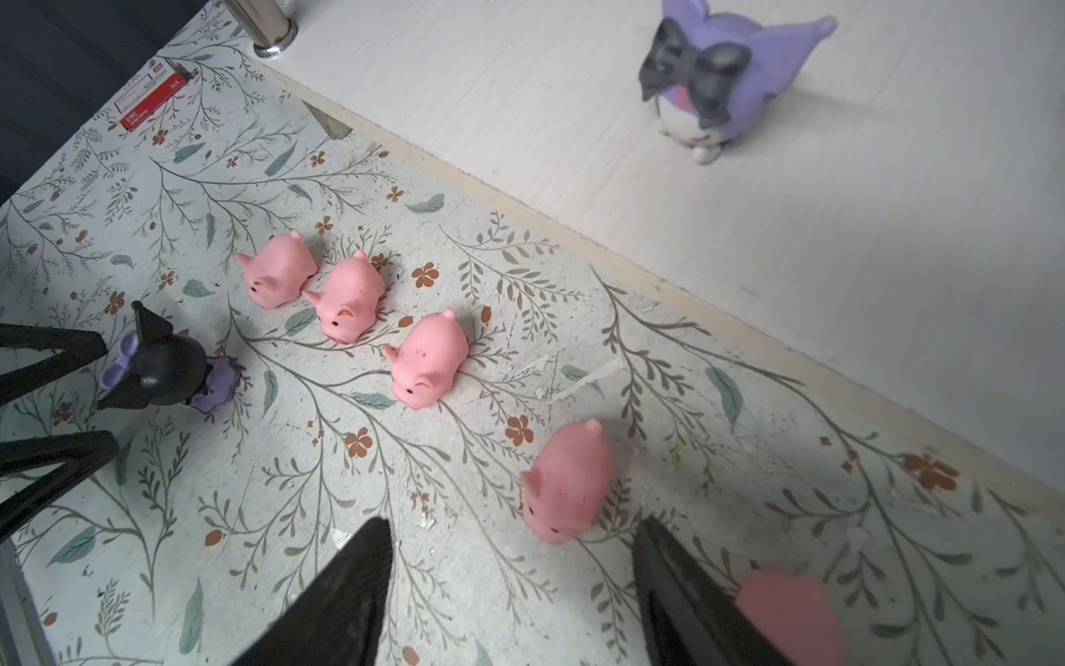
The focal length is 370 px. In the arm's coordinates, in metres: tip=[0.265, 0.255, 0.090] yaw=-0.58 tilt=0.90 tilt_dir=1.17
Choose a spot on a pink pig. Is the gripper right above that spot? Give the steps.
Pink pig: at (567, 479)
Where the gripper would land: (541, 525)
Error right in the image ≈ 0.012 m
Error up in the image ≈ 0.015 m
Image right, in the arm's axes = (cos(yaw), sin(yaw)) = (cos(-0.58), sin(-0.58)) = (0.836, -0.548)
Image up, in the arm's axes = (-sin(yaw), cos(yaw)) = (0.548, 0.836)
Move = error right × image right + error up × image up = 0.012 × (0.836, -0.548) + 0.015 × (0.548, 0.836) = (0.018, 0.006) m
Target = tip + move = (0.265, 0.255) + (0.018, 0.006) = (0.283, 0.261) m
Length of the move = √(0.018² + 0.006²) = 0.019 m
Lined up (within 0.02 m)? 0.019 < 0.02, so yes
